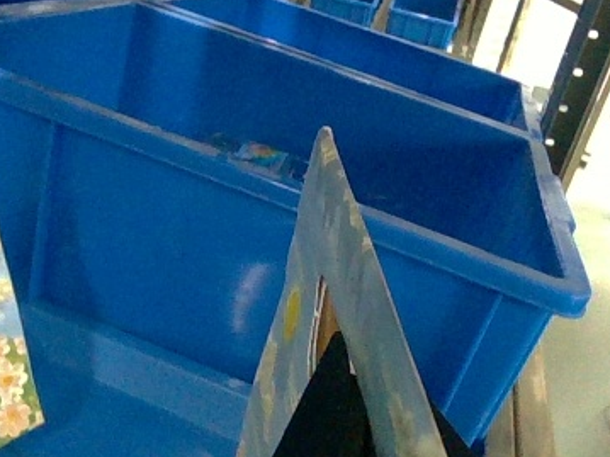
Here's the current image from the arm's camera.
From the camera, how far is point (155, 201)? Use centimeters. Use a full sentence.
The depth of point (155, 201) is 42.0 centimeters.
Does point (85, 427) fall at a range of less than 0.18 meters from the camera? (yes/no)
no
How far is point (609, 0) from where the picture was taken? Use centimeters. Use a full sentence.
The z-distance from the camera to point (609, 0) is 78.8 centimeters.
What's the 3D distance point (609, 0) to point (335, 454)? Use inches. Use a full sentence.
Point (335, 454) lies at a distance from point (609, 0) of about 33.5 inches.
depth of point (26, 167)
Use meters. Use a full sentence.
The z-distance from the camera to point (26, 167) is 0.436 meters.
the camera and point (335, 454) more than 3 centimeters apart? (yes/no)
yes
